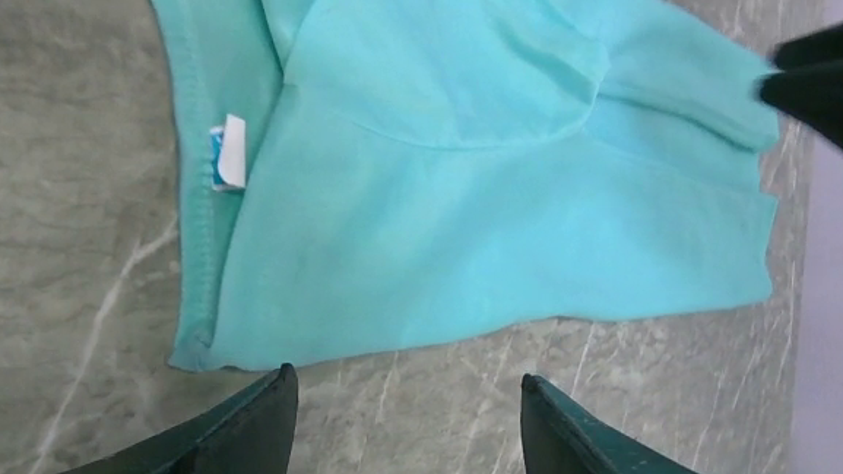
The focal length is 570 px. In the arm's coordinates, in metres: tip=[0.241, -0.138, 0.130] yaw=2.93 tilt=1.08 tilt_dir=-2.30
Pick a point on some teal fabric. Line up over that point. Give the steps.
Teal fabric: pixel (493, 145)
Going straight down, the gripper lands at: (247, 359)
Gap right in the image ≈ 0.134 m
Gap up in the image ≈ 0.110 m
Image right, in the arm's axes = (cos(yaw), sin(yaw)) = (cos(2.93), sin(2.93)) = (-0.978, 0.210)
Image up, in the arm's axes = (-sin(yaw), cos(yaw)) = (-0.210, -0.978)
Move = gap right · image right + gap up · image up = 0.134 · (-0.978, 0.210) + 0.110 · (-0.210, -0.978) = (-0.154, -0.079) m
Target = tip + move = (0.241, -0.138) + (-0.154, -0.079) = (0.087, -0.217) m
Length of the move = √((-0.154)² + (-0.079)²) = 0.173 m
Already lined up (within 0.02 m)? 0.173 ≥ 0.02, so no
